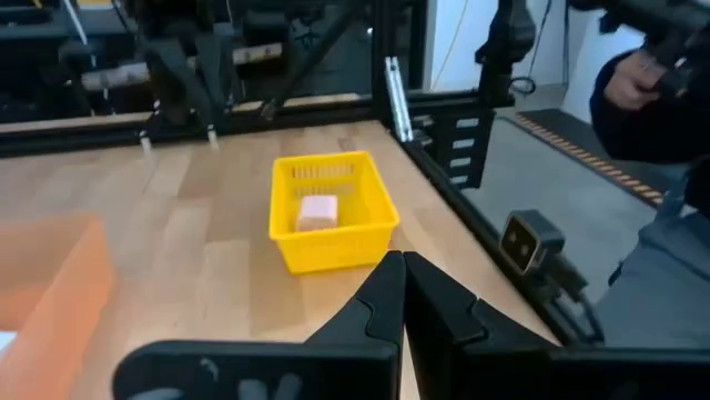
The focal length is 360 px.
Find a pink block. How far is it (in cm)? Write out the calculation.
Position in the image: (317, 211)
Edges: (298, 212), (337, 212)
Apparent size = 337 − 298 = 39 px
Physical size ≈ 4.1 cm
Distance from the camera = focal length × physical size / apparent size = 360 × 4.1 / 39 = 37.8 cm
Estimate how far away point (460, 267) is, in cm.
35.2
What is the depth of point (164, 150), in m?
0.588
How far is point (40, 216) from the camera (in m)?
0.432
